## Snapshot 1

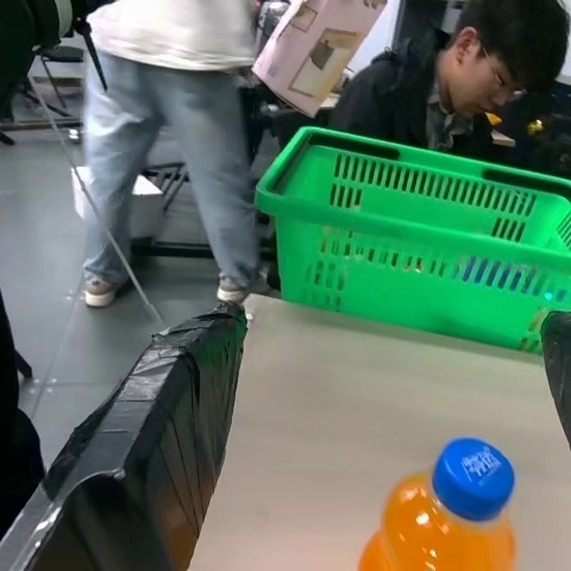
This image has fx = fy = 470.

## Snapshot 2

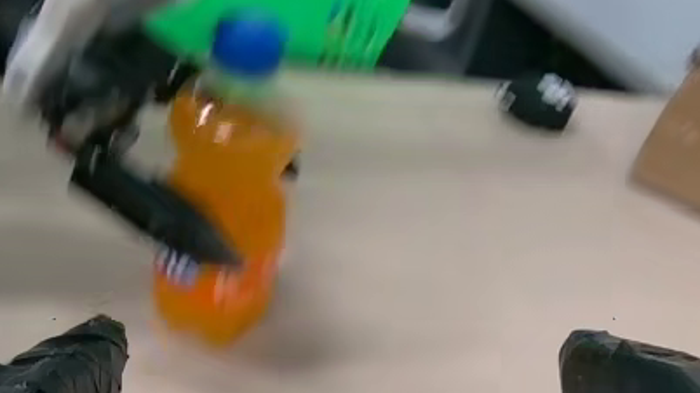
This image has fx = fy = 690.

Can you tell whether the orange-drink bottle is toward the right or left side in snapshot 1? right
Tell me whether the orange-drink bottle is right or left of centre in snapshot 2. left
